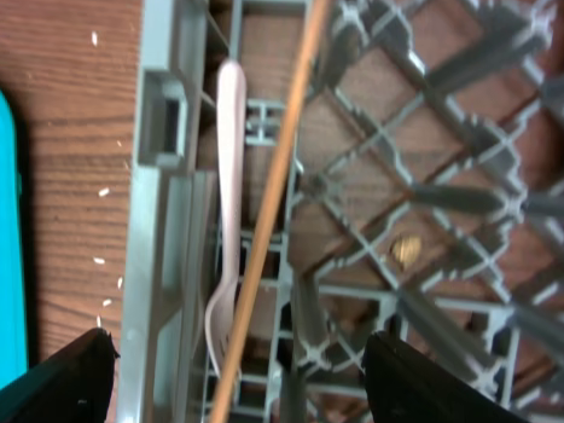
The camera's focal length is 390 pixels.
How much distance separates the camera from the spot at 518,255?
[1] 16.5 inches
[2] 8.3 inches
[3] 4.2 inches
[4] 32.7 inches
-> 2
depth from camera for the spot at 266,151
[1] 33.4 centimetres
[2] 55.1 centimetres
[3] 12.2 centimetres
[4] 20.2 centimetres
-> 4
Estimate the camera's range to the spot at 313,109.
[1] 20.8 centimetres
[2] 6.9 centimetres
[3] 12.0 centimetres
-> 1
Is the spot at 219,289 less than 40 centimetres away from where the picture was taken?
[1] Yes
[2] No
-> 1
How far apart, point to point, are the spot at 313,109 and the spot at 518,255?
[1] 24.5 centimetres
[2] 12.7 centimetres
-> 2
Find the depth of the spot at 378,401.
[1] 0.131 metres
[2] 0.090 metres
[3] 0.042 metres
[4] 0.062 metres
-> 2
